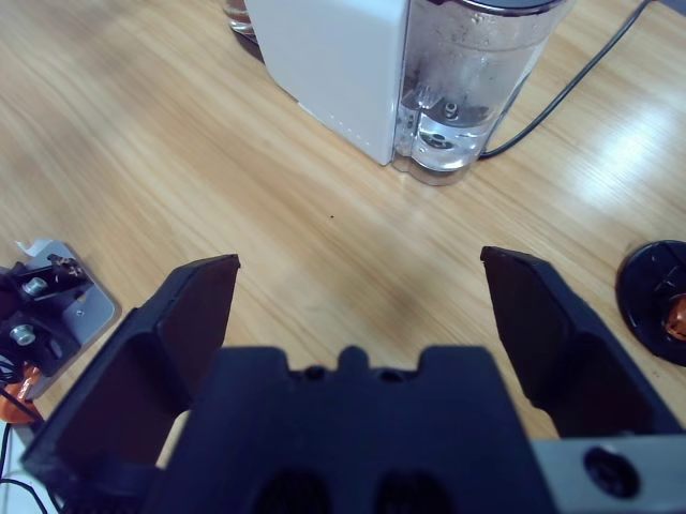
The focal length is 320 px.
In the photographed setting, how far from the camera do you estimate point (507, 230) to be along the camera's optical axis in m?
0.297

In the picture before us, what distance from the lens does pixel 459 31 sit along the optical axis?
0.558 feet

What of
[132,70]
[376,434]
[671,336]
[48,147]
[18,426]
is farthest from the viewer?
[132,70]

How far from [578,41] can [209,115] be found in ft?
1.405

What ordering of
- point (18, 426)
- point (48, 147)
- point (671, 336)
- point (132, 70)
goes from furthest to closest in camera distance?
point (132, 70), point (48, 147), point (18, 426), point (671, 336)

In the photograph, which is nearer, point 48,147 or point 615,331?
point 615,331

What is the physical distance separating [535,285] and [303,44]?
27.6 cm

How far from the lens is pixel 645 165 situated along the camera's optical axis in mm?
309

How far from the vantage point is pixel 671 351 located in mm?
250

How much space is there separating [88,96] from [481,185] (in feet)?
1.502

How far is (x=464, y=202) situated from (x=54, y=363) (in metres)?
0.393

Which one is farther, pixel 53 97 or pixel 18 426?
pixel 53 97

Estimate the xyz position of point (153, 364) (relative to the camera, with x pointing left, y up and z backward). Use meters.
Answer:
(0.047, -0.022, -0.076)

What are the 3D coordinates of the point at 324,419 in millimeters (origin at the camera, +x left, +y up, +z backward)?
(4, -22, -48)

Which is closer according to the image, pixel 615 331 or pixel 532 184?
pixel 615 331

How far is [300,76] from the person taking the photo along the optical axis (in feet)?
1.000

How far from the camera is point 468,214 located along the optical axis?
303mm

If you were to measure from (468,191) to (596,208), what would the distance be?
0.119 m

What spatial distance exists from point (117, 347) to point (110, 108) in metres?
0.420

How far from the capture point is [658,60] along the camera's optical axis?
34.6 centimetres

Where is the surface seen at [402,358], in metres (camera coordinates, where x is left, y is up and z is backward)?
(-0.043, -0.072, -0.268)

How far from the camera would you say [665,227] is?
0.290 meters

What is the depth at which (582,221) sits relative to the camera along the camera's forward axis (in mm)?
296
